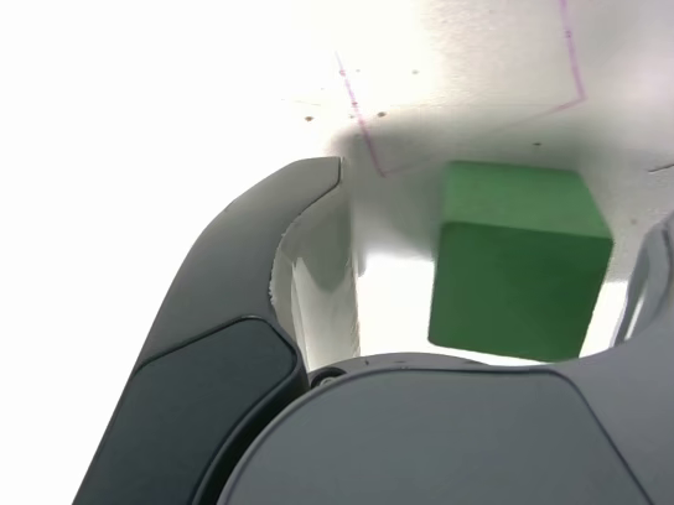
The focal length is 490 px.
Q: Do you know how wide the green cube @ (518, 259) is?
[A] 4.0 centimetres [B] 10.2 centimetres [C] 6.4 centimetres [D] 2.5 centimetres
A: [A]
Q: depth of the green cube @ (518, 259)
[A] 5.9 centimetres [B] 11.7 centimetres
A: [B]
